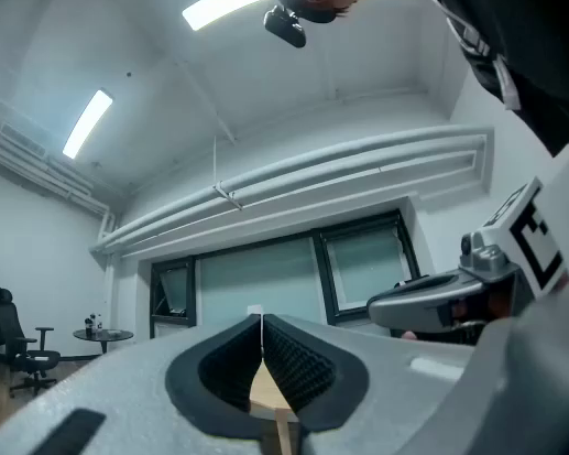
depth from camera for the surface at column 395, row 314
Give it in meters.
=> 0.128 meters.
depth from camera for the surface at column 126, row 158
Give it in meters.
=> 1.827 meters.
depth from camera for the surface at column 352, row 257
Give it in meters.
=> 1.632 meters.
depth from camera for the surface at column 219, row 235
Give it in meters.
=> 1.731 meters.
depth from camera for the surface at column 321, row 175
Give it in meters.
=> 1.286 meters.
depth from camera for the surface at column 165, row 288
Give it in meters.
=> 2.246 meters.
